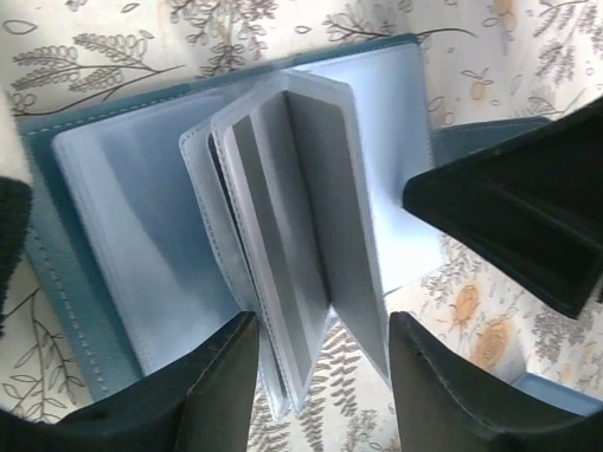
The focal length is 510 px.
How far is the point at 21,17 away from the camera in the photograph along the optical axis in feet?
0.453

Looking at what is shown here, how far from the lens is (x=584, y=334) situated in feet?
1.110

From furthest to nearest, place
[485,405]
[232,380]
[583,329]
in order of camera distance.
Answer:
[583,329], [232,380], [485,405]

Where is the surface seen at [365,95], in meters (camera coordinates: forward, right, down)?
(0.189, 0.024, -0.048)

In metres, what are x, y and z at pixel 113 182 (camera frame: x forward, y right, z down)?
(0.145, -0.052, -0.012)

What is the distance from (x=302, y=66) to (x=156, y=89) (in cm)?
5.0

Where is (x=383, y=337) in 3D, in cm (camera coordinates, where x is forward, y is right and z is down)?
(15.9, 2.6, 3.6)

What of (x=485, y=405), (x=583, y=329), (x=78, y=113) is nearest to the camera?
(x=485, y=405)

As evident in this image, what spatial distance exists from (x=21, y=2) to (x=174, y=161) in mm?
54

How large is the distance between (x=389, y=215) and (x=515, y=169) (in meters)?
0.055

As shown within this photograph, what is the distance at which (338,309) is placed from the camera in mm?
175

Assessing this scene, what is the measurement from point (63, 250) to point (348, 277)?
0.084m

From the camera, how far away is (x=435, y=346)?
0.360ft

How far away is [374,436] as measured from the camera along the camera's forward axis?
0.240 meters

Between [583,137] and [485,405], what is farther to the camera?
[583,137]

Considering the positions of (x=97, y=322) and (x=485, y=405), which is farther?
(x=97, y=322)

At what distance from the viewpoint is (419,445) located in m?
0.092

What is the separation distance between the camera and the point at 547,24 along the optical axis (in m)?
0.255

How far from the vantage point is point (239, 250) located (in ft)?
0.473

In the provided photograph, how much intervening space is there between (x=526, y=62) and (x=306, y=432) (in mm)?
207

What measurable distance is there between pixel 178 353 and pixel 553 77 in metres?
0.235

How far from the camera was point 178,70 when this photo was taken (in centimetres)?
16.1

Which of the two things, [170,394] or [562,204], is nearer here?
[170,394]
